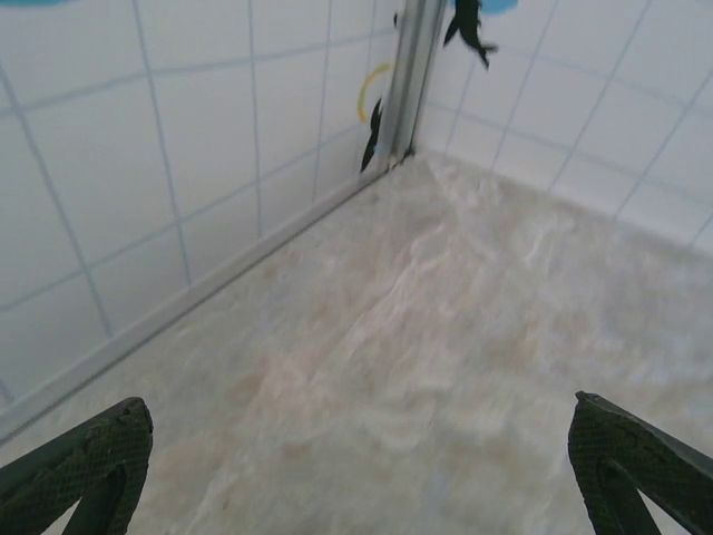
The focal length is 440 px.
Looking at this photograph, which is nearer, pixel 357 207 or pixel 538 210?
pixel 357 207

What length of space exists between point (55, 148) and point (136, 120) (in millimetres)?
48

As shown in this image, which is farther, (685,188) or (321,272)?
(685,188)

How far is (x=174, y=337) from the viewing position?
0.266m

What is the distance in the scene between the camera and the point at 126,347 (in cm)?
32.1

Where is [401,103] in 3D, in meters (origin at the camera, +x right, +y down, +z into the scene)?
(0.054, -0.195, 0.512)

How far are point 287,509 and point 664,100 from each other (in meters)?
0.462

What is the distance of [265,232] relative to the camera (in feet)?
1.369

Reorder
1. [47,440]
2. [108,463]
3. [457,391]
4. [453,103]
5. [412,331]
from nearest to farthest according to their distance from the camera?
[108,463]
[47,440]
[457,391]
[412,331]
[453,103]

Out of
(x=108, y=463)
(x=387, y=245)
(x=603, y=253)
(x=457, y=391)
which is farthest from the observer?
(x=603, y=253)

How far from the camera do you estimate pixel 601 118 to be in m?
0.436

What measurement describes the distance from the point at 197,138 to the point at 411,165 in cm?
24.8

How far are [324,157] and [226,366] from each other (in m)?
0.264

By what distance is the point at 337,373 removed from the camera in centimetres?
25.9

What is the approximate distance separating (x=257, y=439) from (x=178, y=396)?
0.051 metres

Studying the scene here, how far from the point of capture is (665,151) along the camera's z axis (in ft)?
1.378

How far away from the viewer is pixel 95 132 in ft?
0.774

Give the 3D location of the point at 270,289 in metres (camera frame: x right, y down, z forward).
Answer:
(-0.060, 0.014, 0.307)

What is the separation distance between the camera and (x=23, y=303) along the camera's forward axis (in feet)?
0.799

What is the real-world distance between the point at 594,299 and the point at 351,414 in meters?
0.220

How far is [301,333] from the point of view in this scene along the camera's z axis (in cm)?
28.0

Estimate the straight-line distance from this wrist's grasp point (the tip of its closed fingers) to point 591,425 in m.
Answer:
0.047

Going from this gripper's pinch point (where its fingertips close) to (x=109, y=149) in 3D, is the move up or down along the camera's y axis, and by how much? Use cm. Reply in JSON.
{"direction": "up", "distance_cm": 10.1}

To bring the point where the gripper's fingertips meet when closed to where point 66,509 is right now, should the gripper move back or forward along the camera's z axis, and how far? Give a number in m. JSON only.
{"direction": "back", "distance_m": 0.026}

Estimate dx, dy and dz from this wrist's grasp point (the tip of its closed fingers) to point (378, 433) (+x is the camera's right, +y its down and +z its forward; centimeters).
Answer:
(1.1, 5.4, 13.8)

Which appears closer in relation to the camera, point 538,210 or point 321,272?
point 321,272

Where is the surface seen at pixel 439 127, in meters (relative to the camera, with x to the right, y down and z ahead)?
(0.103, -0.174, 0.534)
